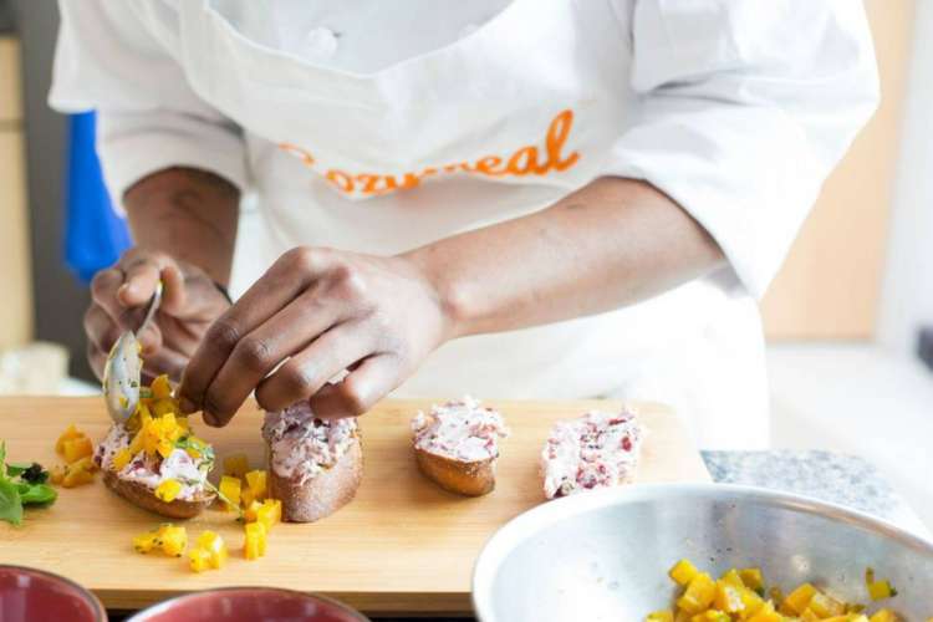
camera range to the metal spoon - 1.27 m
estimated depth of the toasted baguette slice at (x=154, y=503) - 1.20 m
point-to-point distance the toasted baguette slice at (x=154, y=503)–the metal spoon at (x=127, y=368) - 0.12 m
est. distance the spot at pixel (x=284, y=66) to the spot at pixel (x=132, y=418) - 0.29 m
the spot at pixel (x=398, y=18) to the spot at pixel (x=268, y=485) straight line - 0.36 m
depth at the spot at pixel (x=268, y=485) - 1.23 m
